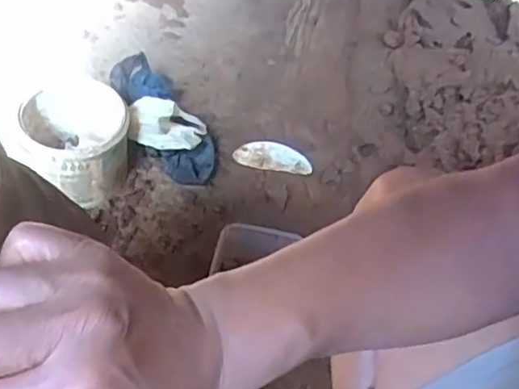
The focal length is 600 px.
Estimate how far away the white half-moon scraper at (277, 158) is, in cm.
110.1
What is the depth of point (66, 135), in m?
0.939
